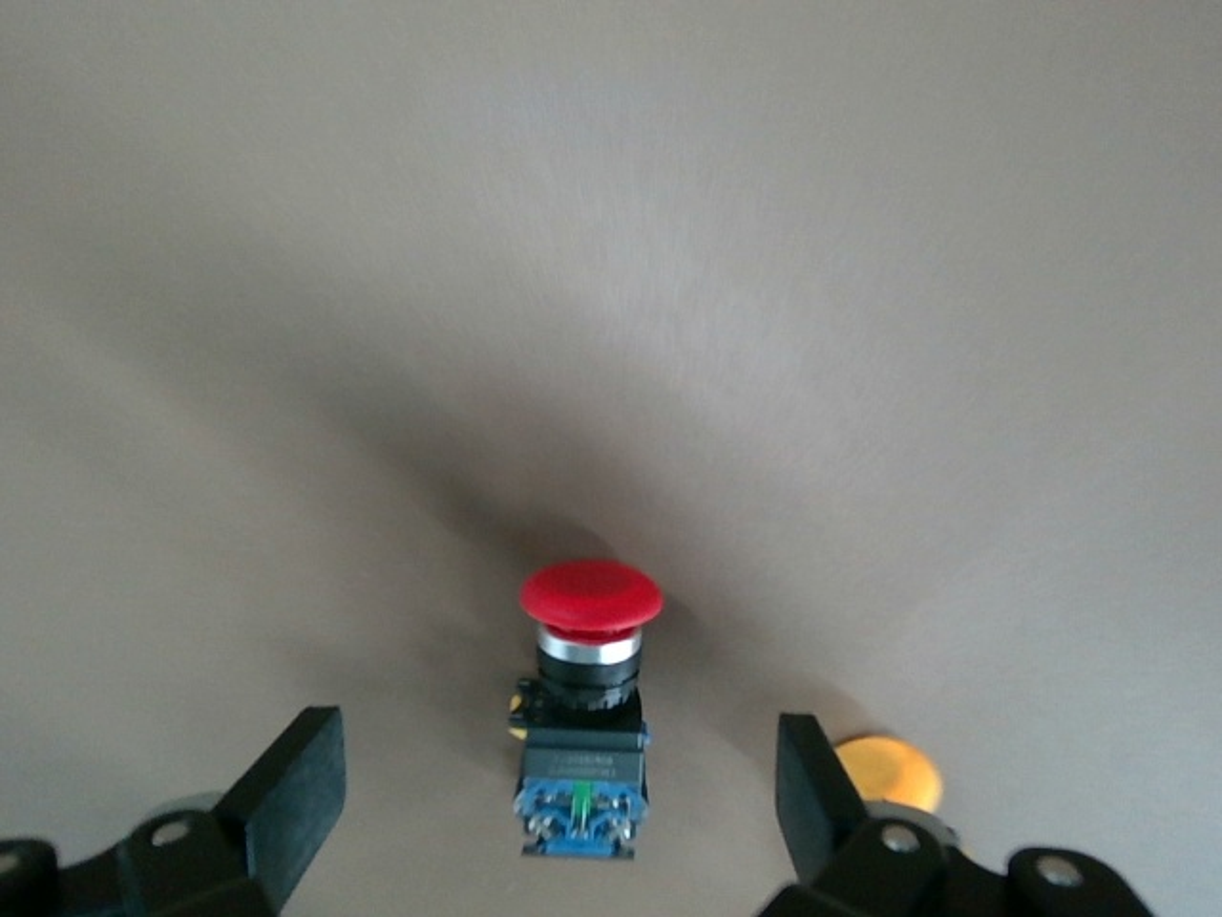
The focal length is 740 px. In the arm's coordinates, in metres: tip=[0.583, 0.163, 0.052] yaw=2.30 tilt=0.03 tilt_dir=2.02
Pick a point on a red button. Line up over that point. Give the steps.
Red button: pixel (587, 600)
Going straight down, the gripper lands at: (569, 681)
Error right in the picture ~ 0.006 m
Error up in the picture ~ 0.022 m
Picture right, in the arm's axes = (cos(yaw), sin(yaw)) = (cos(2.30), sin(2.30)) = (-0.666, 0.746)
Picture up, in the arm's axes = (-sin(yaw), cos(yaw)) = (-0.746, -0.666)
Move = error right * picture right + error up * picture up = 0.006 * (-0.666, 0.746) + 0.022 * (-0.746, -0.666) = (-0.020, -0.010) m
Target = tip + move = (0.583, 0.163) + (-0.020, -0.010) = (0.563, 0.153) m
Length of the move = sqrt((-0.020)**2 + (-0.010)**2) = 0.022 m
Lined up before the move (within 0.02 m)? 0.022 >= 0.02, so no
